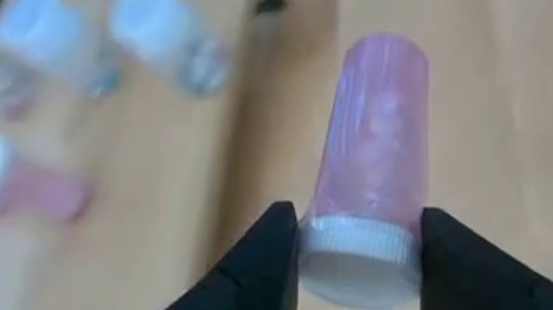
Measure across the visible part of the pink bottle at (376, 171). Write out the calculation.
Actual span ~ 2.2 cm
Opposite edges: (320, 167), (426, 175)
Span in pixels = sqrt((426 - 320)**2 + (175 - 167)**2) = 106 px
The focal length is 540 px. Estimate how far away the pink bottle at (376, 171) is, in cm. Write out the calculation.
Depth = focal length * actual span / span in pixels = 540 * 2.2 / 106 = 11.2 cm
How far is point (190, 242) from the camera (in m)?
0.261
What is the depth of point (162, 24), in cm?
24.4
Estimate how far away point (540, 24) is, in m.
0.297
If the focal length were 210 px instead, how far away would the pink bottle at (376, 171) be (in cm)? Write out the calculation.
Depth = focal length * actual span / span in pixels = 210 * 2.2 / 106 = 4.4 cm
